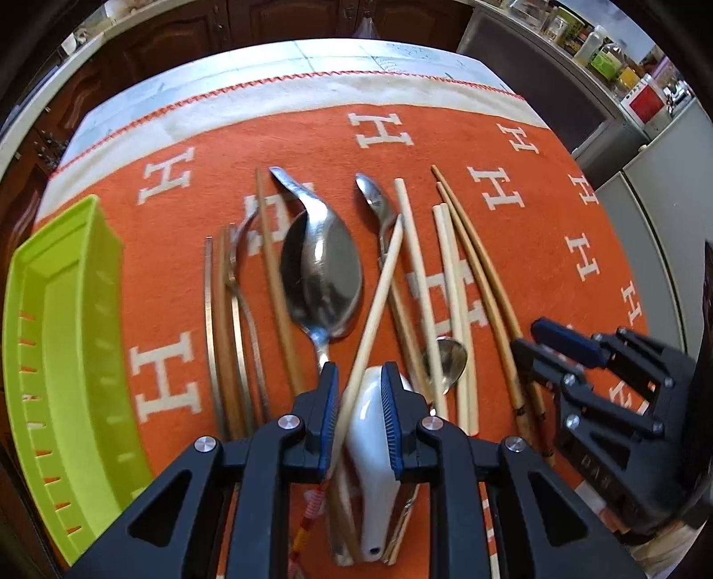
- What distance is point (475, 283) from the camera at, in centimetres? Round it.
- Approx. 17 centimetres
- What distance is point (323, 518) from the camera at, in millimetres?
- Approx. 115 millimetres
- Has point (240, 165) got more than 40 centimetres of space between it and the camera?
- Nope
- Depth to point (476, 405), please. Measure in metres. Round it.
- Approx. 0.14 metres
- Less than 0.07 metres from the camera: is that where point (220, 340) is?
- Nope
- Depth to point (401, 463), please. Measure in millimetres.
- Approx. 68 millimetres
